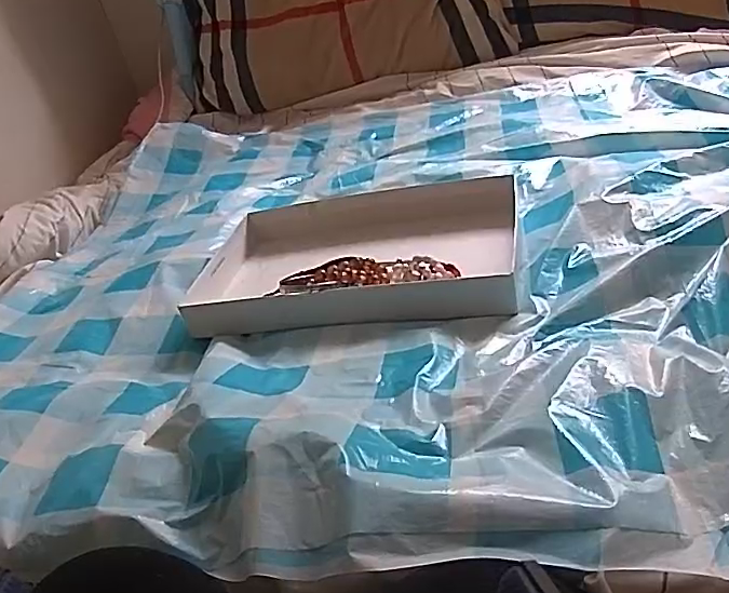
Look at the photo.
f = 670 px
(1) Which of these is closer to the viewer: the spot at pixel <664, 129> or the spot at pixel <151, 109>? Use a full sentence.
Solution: In the depth comparison of the spot at pixel <664, 129> and the spot at pixel <151, 109>, the closer one is the spot at pixel <664, 129>.
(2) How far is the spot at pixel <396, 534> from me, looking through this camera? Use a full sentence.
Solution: The spot at pixel <396, 534> has a depth from the camera of 0.285m.
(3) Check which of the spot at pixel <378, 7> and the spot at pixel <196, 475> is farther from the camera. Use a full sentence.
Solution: In this photo, of the spot at pixel <378, 7> and the spot at pixel <196, 475>, the more distant one is the spot at pixel <378, 7>.
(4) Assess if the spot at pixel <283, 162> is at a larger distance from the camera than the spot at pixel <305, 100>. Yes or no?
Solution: No.
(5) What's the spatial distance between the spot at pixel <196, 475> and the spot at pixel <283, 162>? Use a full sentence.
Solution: distance from the spot at pixel <196, 475> to the spot at pixel <283, 162> is roughly 0.732m
